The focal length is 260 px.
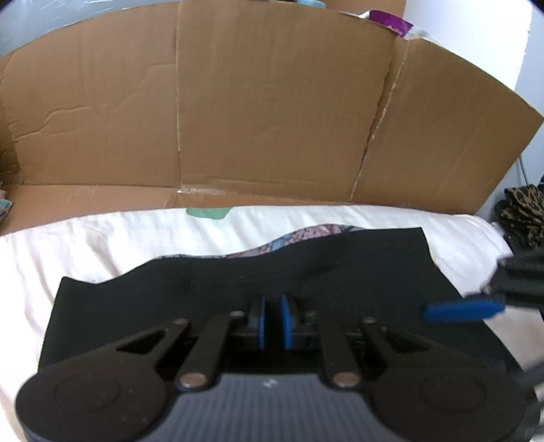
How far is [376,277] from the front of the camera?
0.167m

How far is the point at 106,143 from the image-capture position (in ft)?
0.851

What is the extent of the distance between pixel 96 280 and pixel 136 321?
0.240 feet

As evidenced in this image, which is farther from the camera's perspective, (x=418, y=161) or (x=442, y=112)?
(x=418, y=161)

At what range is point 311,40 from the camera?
0.199m

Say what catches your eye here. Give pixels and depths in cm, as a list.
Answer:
- tall cardboard wall (273, 116): 25.0 cm
- black garment (343, 268): 16.7 cm
- white sheet (132, 240): 20.4 cm

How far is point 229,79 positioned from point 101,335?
24.1 cm

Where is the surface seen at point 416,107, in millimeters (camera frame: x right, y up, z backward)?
(146, 118, -217)

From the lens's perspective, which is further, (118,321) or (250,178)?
(250,178)

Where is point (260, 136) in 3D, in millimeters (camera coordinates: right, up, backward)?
(-12, 90, -265)

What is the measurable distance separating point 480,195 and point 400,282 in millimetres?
275

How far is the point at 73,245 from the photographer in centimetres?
18.4

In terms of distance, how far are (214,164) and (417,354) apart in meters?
0.272

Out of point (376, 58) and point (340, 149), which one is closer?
point (376, 58)

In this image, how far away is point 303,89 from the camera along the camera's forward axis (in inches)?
9.10

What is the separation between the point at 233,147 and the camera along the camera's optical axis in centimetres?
27.3

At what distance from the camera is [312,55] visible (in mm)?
208

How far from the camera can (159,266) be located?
0.149m
